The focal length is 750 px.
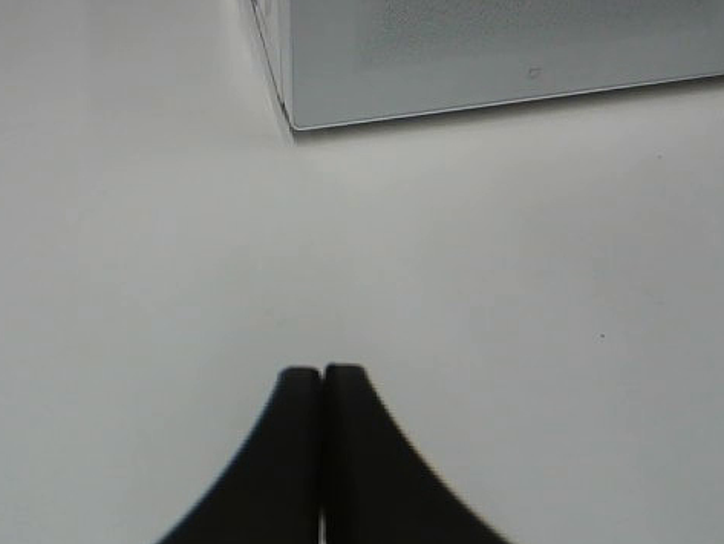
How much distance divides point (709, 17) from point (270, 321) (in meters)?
0.350

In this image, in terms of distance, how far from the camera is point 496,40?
0.477 m

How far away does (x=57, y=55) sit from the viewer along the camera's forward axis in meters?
0.556

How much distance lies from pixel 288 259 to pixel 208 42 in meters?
0.229

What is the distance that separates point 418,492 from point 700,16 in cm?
50.6

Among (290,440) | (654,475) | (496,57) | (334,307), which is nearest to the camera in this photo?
(290,440)

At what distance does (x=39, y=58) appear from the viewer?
0.553m

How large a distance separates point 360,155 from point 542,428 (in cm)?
21.2

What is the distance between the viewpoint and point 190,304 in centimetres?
42.0

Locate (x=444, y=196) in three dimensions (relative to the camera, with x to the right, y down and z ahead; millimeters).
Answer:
(52, -48, 480)

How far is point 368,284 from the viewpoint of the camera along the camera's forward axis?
435 mm

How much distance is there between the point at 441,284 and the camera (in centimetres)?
43.7

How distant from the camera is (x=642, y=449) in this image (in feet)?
1.251

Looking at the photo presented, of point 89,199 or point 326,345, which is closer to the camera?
point 326,345

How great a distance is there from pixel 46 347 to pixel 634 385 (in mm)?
307

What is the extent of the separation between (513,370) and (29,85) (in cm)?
39.2

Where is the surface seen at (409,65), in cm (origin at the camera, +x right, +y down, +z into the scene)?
(3.0, -13.0, 47.2)

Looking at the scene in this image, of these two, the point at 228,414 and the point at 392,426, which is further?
the point at 228,414

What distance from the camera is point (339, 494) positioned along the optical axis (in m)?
0.093

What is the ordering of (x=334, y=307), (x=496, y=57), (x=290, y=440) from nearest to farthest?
(x=290, y=440) → (x=334, y=307) → (x=496, y=57)

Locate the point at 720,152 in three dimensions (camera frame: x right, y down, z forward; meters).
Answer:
(0.237, -0.080, 0.516)

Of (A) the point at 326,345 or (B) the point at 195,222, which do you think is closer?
(A) the point at 326,345

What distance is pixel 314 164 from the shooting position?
0.494m
